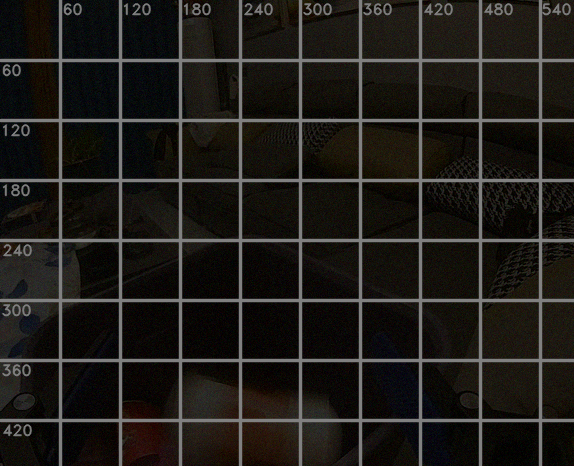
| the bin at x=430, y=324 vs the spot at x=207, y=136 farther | the spot at x=207, y=136 |
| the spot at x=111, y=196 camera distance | 1.54m |
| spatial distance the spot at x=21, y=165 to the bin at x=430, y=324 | 3.25m |
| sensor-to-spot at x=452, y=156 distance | 1.30m |
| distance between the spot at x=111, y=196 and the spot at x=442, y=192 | 1.57m |
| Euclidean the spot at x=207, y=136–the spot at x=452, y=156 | 1.76m |
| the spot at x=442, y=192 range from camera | 1.14m |
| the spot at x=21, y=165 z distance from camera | 2.17m |
